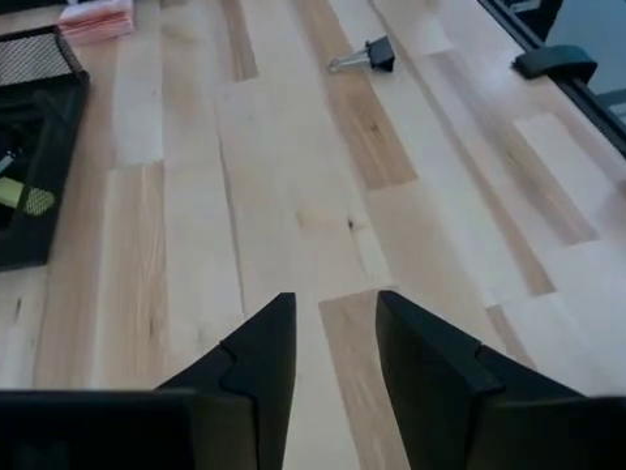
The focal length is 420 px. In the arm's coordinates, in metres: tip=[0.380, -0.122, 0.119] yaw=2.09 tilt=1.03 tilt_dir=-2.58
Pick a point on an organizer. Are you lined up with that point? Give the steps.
Organizer: pixel (29, 78)
Where the gripper would land if it went straight down: (338, 438)
Offset right in the picture ≈ -0.269 m
Offset up in the picture ≈ 0.303 m
Picture right, in the arm's axes = (cos(yaw), sin(yaw)) = (cos(2.09), sin(2.09)) = (-0.496, 0.868)
Picture up, in the arm's axes = (-sin(yaw), cos(yaw)) = (-0.868, -0.496)
Move = offset right × picture right + offset up × picture up = -0.269 × (-0.496, 0.868) + 0.303 × (-0.868, -0.496) = (-0.130, -0.384) m
Goal = tip + move = (0.380, -0.122) + (-0.130, -0.384) = (0.250, -0.506) m
Length of the move = √((-0.130)² + (-0.384)²) = 0.405 m
Lined up (within 0.02 m)? 0.405 ≥ 0.02, so no
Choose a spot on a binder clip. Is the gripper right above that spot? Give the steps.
Binder clip: pixel (377, 56)
Where the gripper would land if it went straight down: (338, 438)
Offset right in the picture ≈ 0.050 m
Offset up in the picture ≈ 0.299 m
Picture right, in the arm's axes = (cos(yaw), sin(yaw)) = (cos(2.09), sin(2.09)) = (-0.496, 0.868)
Picture up, in the arm's axes = (-sin(yaw), cos(yaw)) = (-0.868, -0.496)
Move = offset right × picture right + offset up × picture up = 0.050 × (-0.496, 0.868) + 0.299 × (-0.868, -0.496) = (-0.284, -0.105) m
Goal = tip + move = (0.380, -0.122) + (-0.284, -0.105) = (0.096, -0.227) m
Length of the move = √((-0.284)² + (-0.105)²) = 0.303 m
Lined up (within 0.02 m)? 0.303 ≥ 0.02, so no
